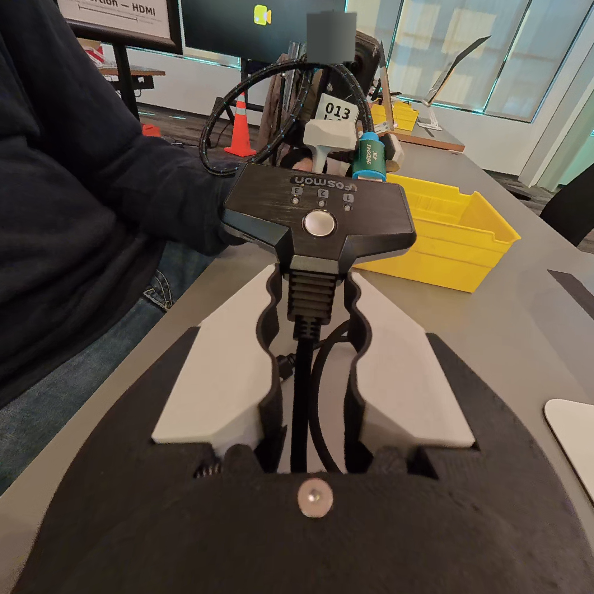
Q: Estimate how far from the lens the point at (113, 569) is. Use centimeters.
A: 4.3
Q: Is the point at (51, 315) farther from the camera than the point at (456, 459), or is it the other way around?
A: point at (51, 315)
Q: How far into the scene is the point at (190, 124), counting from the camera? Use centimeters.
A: 423.2
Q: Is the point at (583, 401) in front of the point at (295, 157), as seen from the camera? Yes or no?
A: No
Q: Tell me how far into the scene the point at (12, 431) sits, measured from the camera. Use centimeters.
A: 25.2
